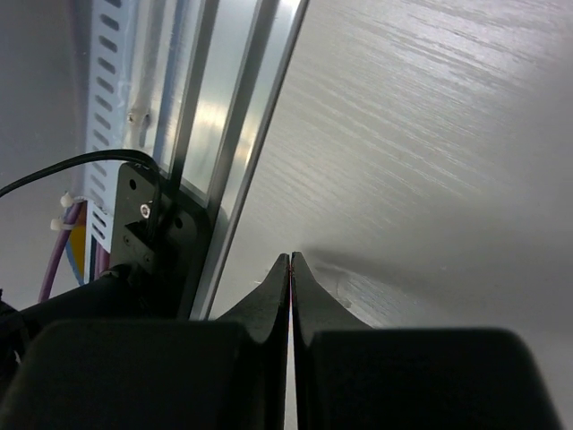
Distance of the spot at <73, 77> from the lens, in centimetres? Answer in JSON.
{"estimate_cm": 22.1}

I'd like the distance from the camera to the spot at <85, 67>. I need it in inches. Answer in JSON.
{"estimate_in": 8.3}

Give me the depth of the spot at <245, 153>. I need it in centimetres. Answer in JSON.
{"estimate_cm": 16.0}

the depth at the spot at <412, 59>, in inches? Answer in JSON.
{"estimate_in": 4.4}

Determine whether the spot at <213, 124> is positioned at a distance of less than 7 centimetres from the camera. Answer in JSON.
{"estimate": false}

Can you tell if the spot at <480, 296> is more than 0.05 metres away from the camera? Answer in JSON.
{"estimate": true}

